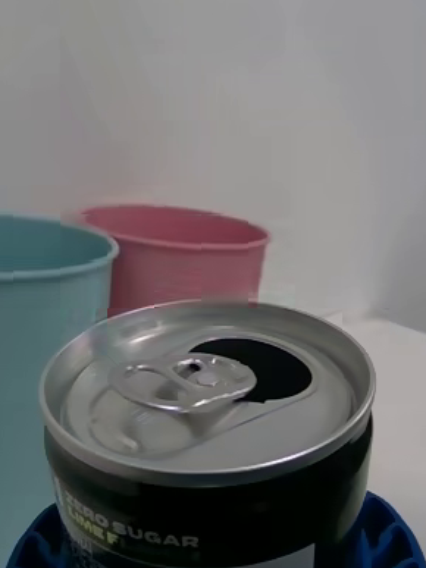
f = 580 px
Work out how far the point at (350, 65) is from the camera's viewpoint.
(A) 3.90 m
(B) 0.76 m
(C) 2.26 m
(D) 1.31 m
B

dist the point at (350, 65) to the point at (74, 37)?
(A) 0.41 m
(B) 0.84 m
A

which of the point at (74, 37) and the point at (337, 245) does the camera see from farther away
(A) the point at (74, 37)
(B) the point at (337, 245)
B

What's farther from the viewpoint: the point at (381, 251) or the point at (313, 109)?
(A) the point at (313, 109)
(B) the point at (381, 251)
B

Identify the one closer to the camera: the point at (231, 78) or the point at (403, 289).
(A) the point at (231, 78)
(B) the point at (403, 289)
A

